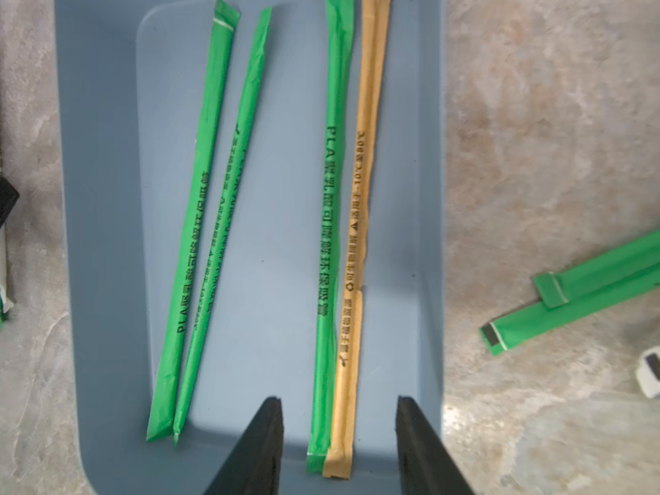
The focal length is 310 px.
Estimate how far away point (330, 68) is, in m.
0.157
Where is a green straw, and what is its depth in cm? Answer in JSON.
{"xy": [258, 51], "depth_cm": 16.1}
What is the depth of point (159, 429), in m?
0.188
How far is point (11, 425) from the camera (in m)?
0.234
